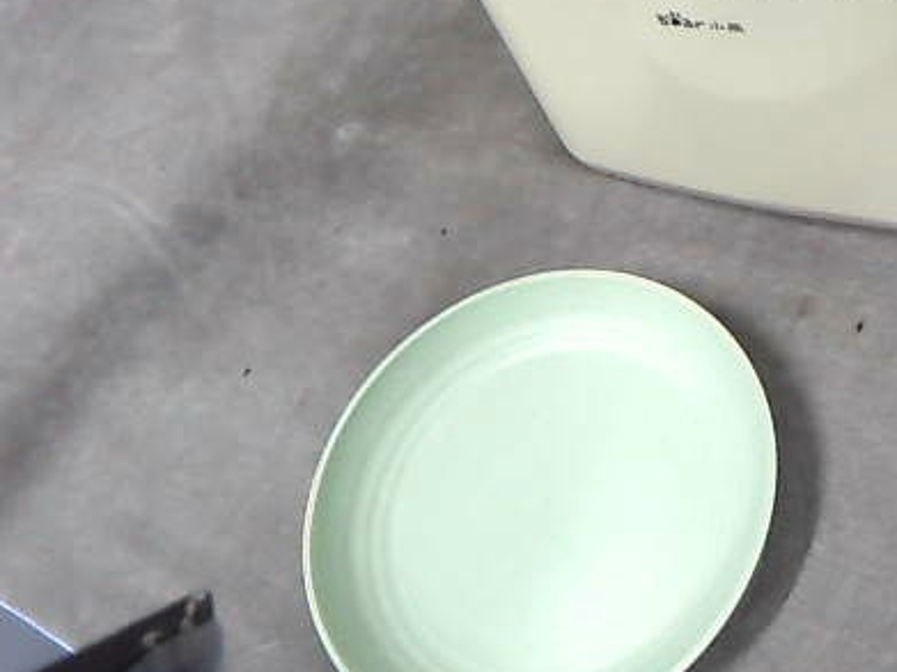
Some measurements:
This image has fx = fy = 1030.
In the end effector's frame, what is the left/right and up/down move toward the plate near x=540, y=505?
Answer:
Left: 1.8 centimetres / down: 11.0 centimetres.
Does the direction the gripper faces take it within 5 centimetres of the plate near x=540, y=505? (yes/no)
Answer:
No.
